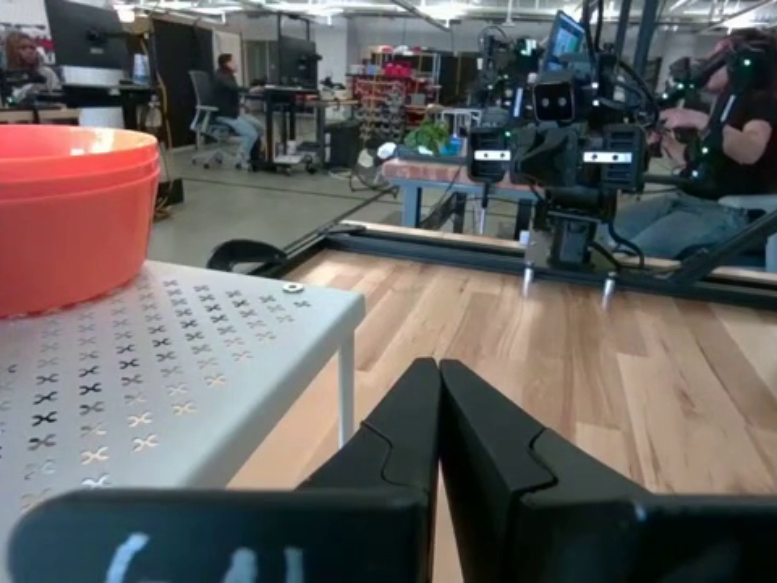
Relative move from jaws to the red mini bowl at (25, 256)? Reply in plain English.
Expressed in the hand's own frame, the displacement to the red mini bowl at (25, 256) is 14.7 cm to the left, 0.4 cm up and 8.7 cm forward.
